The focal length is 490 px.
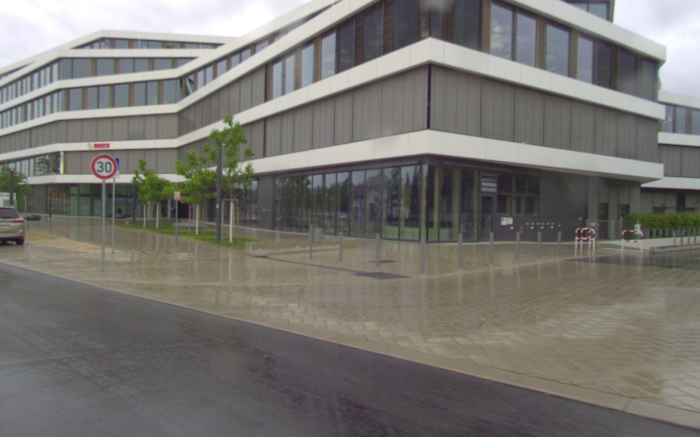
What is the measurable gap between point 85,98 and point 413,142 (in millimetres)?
58286

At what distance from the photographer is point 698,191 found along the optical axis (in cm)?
5020

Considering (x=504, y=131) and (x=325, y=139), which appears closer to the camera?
(x=504, y=131)

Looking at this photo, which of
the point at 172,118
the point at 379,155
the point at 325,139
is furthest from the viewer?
the point at 172,118

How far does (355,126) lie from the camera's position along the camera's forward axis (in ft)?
92.2

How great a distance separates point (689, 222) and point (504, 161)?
2253 centimetres

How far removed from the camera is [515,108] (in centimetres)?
2667

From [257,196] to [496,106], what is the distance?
22794 mm

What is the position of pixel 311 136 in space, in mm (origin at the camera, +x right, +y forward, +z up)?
(-2539, 32183, 5327)

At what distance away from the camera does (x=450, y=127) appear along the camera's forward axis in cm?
2376

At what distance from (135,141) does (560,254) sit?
57056mm

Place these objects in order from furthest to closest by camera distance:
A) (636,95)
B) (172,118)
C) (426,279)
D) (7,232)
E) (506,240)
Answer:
(172,118) > (636,95) > (506,240) > (7,232) > (426,279)

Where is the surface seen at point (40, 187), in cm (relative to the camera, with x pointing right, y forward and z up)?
(-4564, 7093, 437)

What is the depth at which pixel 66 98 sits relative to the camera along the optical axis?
6622 centimetres

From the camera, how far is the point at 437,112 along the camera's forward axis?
76.5 ft

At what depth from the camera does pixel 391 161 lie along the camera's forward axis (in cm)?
2497

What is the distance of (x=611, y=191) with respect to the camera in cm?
3619

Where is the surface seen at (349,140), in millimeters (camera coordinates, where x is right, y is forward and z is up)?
(-2, 28320, 4472)

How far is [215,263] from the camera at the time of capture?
15632 mm

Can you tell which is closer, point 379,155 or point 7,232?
point 7,232

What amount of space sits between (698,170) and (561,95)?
31018mm

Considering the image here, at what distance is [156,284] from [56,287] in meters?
1.90
